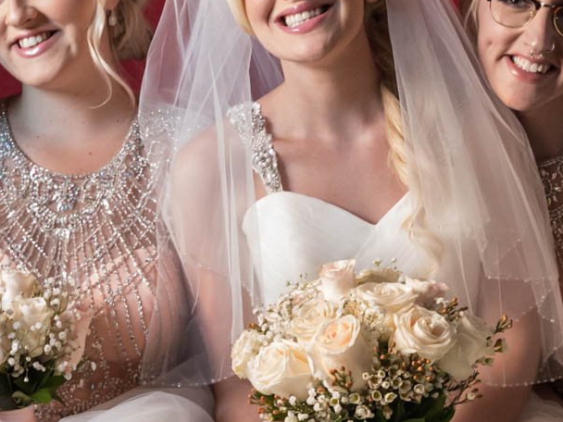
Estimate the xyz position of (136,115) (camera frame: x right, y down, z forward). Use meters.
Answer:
(-0.35, -0.23, 2.86)

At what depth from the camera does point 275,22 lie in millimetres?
2506

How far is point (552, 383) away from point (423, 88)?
2.63ft

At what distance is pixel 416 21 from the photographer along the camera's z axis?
255 centimetres

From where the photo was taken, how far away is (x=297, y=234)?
2507 mm

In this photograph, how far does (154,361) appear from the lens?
2664 millimetres

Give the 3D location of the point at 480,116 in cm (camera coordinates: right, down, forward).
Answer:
(42, -20, 253)

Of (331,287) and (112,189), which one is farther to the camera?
(112,189)

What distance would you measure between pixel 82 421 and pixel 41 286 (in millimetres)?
313

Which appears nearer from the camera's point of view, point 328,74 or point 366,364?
point 366,364

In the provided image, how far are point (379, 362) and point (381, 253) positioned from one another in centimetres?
64

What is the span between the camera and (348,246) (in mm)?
2534

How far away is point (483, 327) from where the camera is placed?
2.00 metres

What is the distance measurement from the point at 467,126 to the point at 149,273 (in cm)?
77

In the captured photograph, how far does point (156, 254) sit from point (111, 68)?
46 centimetres

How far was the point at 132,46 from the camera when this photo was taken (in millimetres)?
2909

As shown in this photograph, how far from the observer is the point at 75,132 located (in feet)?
9.14

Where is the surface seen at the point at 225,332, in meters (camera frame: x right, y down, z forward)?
(-0.12, 0.26, 2.50)

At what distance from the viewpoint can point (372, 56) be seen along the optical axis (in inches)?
107

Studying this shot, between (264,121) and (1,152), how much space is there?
0.63 meters
